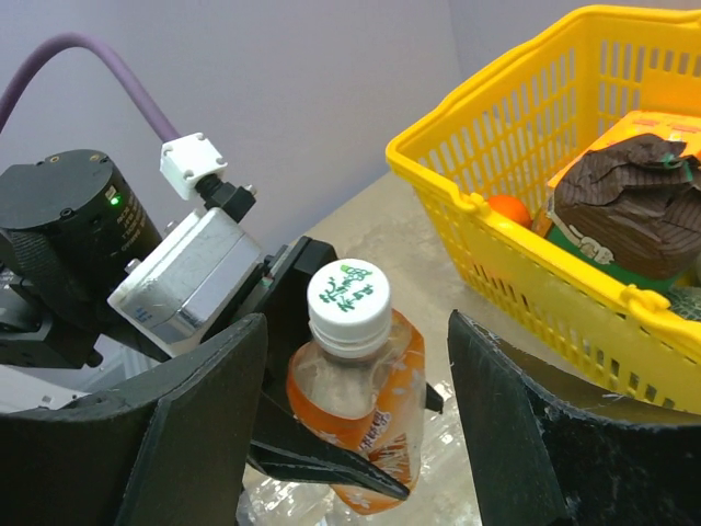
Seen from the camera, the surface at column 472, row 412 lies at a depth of 11.4 centimetres.
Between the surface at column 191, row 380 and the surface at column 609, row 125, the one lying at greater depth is the surface at column 609, row 125.
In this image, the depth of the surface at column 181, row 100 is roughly 62.3 centimetres.
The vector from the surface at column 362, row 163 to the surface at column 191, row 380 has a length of 78.6 centimetres.
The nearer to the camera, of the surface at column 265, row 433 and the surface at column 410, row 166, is the surface at column 265, row 433.
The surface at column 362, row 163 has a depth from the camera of 83.8 centimetres.
